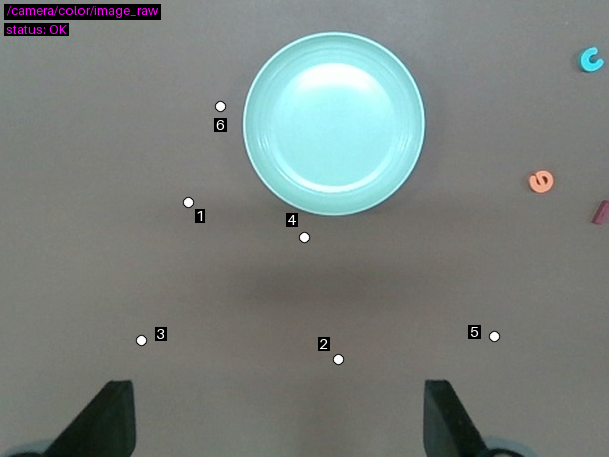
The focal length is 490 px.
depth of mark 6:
55.5 cm.
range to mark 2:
62.4 cm.
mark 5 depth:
60.6 cm.
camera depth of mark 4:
58.7 cm.
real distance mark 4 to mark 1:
14.4 cm.
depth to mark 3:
63.3 cm.
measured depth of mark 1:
58.5 cm.
